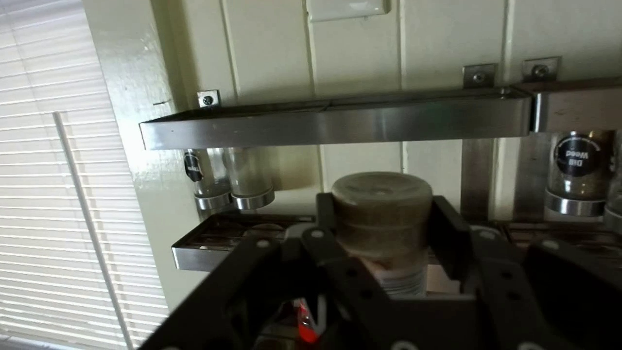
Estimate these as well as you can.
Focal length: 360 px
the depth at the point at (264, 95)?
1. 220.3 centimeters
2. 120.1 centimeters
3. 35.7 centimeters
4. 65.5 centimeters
3
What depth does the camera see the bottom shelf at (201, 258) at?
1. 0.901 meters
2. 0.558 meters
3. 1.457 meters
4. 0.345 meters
4
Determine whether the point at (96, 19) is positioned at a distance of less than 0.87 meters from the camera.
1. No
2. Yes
2
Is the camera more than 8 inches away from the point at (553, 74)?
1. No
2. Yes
2
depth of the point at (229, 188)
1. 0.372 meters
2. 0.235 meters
1
